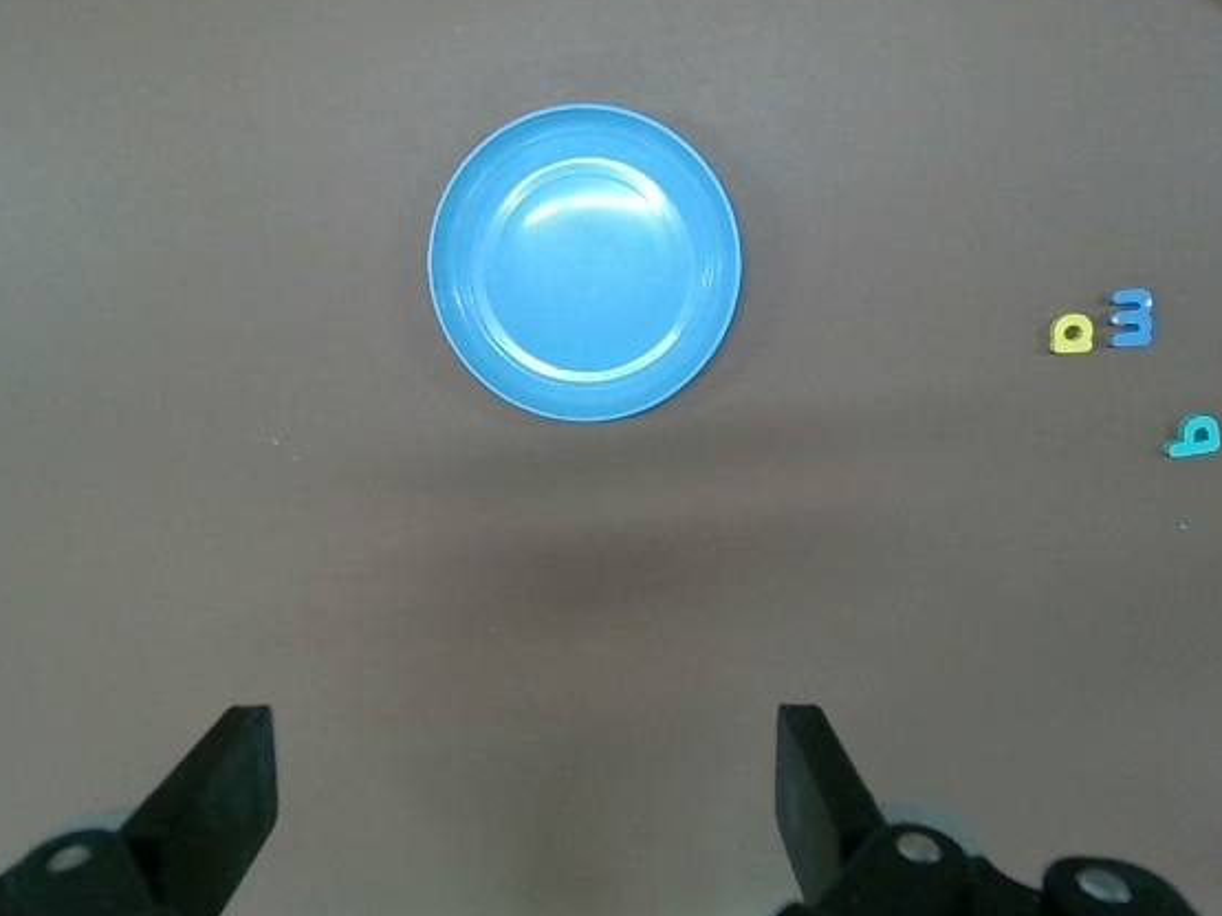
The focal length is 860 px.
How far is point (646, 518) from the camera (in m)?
0.586
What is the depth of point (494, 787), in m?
0.630
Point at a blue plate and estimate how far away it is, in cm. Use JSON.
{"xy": [586, 243], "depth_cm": 55.0}
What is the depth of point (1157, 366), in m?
0.548
